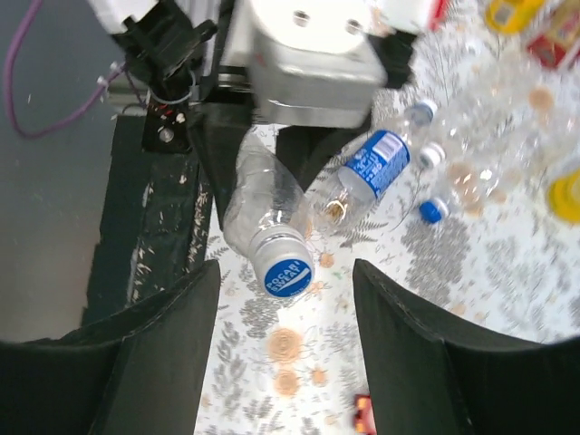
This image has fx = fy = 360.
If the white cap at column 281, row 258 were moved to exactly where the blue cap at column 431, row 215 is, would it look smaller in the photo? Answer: yes
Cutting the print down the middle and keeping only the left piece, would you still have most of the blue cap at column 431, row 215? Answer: no
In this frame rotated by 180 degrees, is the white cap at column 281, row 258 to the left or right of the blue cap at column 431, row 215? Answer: right
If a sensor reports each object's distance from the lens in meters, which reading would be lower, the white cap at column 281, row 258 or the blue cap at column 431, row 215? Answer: the white cap
